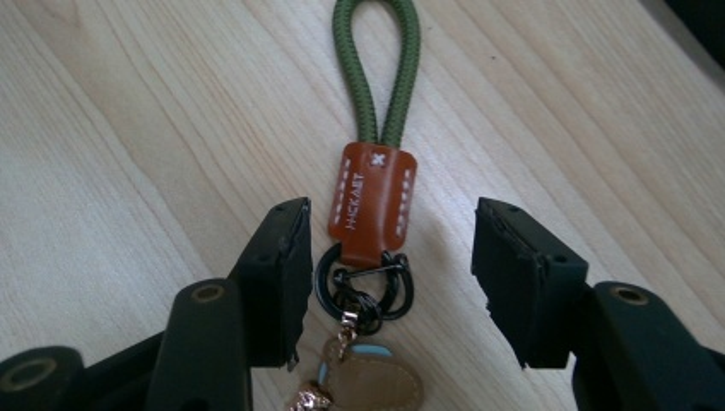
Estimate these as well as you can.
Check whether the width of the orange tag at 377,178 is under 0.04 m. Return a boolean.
True
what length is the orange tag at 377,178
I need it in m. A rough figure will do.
0.04 m.
